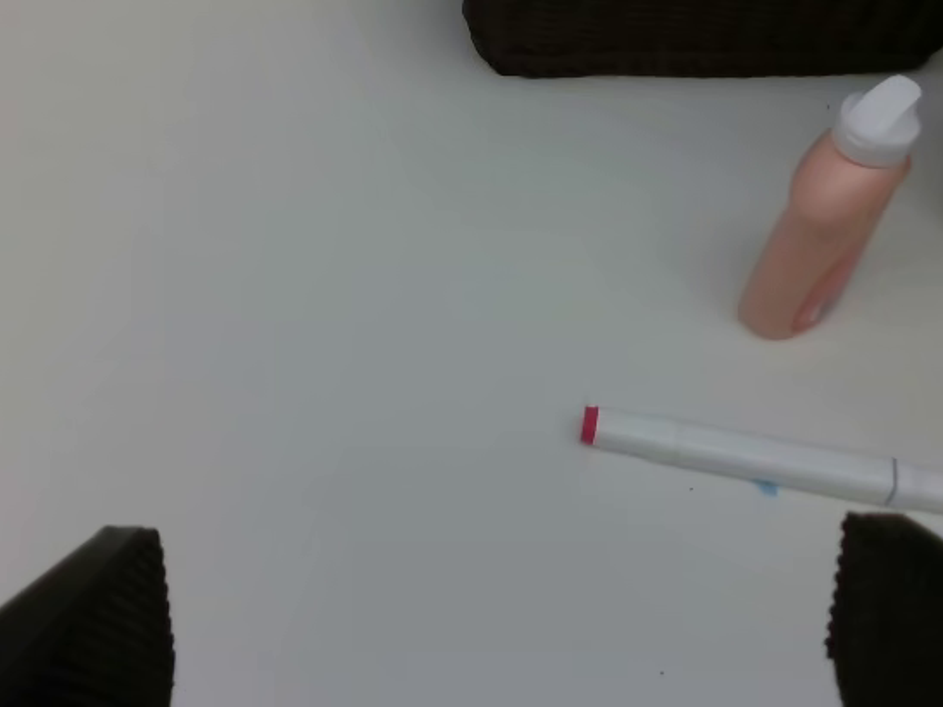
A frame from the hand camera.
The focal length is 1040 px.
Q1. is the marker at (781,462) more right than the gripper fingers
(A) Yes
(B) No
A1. (A) Yes

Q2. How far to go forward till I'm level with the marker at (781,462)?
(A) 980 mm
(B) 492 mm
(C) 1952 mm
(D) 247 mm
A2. (D) 247 mm

